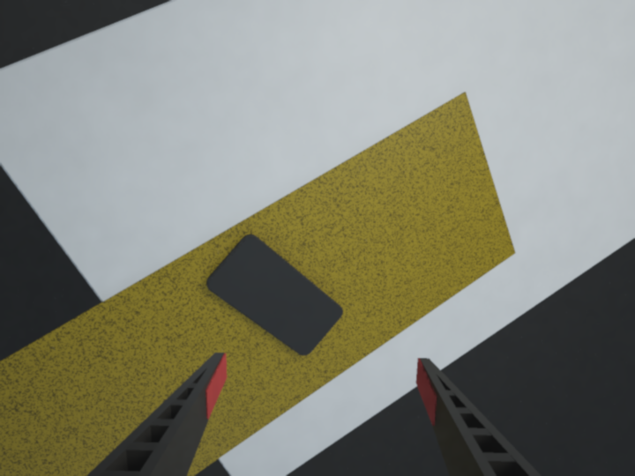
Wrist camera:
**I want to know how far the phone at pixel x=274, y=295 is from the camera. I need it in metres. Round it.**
Roughly 0.46 metres from the viewpoint.

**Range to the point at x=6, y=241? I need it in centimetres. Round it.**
It's roughly 89 centimetres from the lens.

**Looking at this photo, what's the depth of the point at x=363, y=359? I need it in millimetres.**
About 533 millimetres.

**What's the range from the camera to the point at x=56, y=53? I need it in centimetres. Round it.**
35 centimetres or so.

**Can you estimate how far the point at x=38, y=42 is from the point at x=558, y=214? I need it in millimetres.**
Roughly 1011 millimetres in a straight line.

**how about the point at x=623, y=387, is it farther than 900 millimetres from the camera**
Yep

